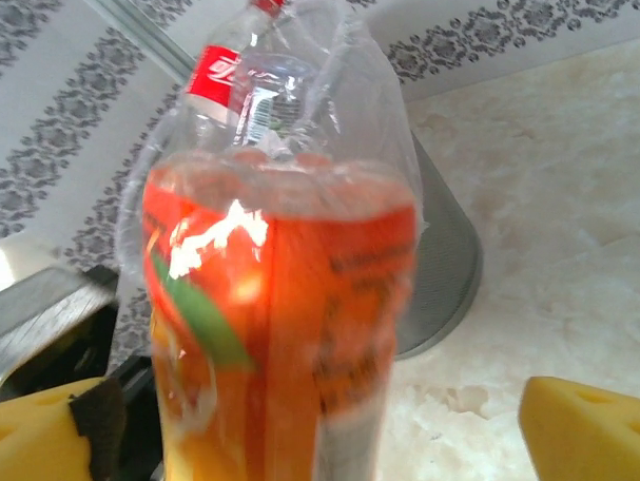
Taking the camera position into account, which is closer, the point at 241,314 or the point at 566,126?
the point at 241,314

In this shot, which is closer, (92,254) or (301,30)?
(301,30)

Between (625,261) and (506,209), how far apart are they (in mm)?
127

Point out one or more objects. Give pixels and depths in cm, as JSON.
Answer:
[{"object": "bottle", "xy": [277, 343], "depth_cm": 7.9}, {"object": "grey bin wall", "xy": [446, 269], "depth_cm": 38.8}]

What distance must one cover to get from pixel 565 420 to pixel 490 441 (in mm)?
317

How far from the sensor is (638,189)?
373 mm

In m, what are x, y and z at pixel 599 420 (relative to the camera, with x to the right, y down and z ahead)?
(0.048, 0.031, 0.070)

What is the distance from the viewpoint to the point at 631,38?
1.495ft

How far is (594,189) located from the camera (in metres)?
0.40

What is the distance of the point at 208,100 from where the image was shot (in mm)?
347

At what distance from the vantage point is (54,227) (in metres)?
0.65

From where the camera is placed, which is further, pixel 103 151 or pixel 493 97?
pixel 103 151

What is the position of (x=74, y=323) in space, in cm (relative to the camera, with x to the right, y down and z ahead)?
(-6.7, 2.3, 11.3)

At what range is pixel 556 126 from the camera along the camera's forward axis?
18.24 inches

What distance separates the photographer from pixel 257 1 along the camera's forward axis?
14.71 inches

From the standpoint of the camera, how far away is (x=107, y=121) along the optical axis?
0.70 m

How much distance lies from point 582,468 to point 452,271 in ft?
1.09

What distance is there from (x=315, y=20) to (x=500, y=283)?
0.30 meters
